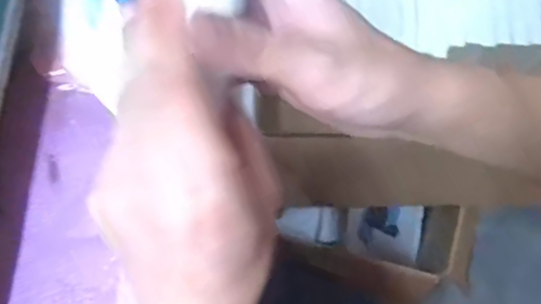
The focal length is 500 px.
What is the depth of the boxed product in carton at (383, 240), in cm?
97.0
